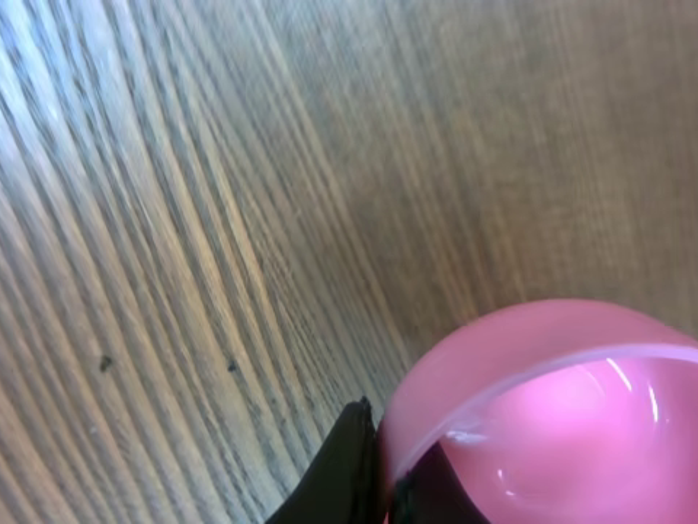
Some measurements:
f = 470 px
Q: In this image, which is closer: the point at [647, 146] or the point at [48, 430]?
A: the point at [647, 146]
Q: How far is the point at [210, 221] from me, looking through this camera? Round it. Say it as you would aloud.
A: twelve centimetres
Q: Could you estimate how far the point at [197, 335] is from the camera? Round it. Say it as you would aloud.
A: thirteen centimetres
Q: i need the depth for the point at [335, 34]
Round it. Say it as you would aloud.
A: eleven centimetres
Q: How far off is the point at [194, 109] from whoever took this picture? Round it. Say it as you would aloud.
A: eleven centimetres
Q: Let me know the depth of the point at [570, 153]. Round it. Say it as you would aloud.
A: eleven centimetres
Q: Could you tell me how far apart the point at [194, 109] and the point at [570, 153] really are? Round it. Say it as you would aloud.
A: nine centimetres
